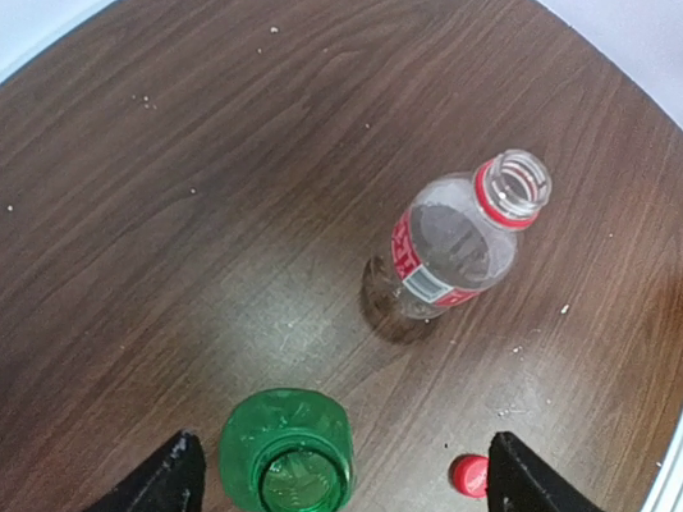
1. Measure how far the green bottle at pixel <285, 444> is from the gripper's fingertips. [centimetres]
3.2 centimetres.
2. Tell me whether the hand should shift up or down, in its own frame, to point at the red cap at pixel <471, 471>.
Down.
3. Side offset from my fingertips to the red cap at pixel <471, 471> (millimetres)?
84 millimetres to the right.
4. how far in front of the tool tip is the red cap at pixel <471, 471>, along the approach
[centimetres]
10.0 centimetres.
